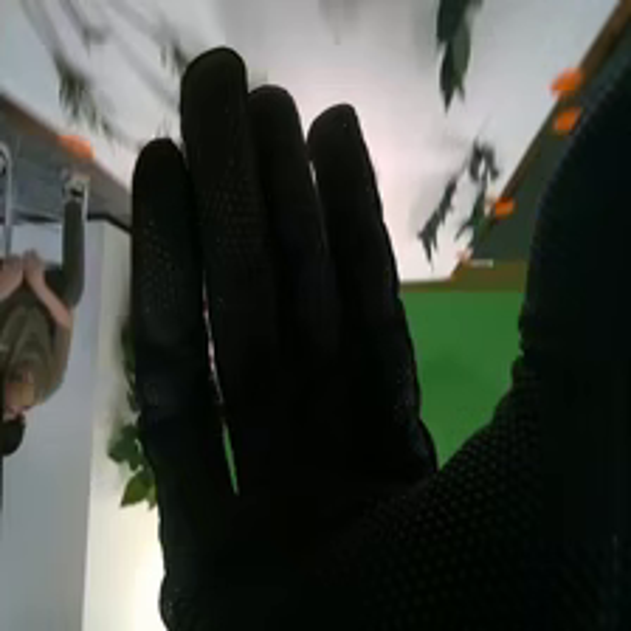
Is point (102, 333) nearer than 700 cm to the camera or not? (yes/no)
Yes.
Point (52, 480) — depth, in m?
2.630 m.
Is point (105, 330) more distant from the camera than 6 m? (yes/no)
No.
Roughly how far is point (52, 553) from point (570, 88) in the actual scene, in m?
3.541 m.
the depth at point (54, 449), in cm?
265.1 cm.
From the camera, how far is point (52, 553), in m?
2.580 m.
